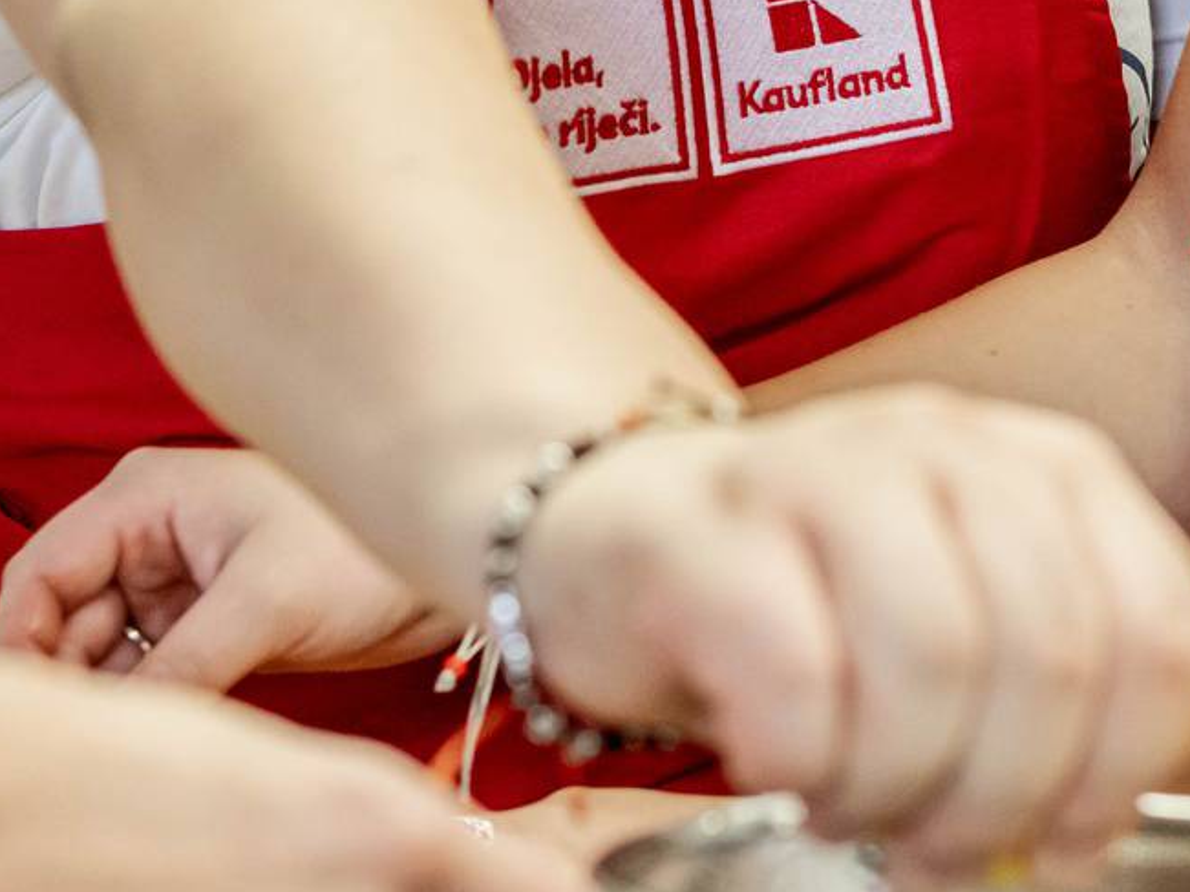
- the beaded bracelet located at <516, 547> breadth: 0.07 meters
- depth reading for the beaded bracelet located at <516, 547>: 1.19 meters
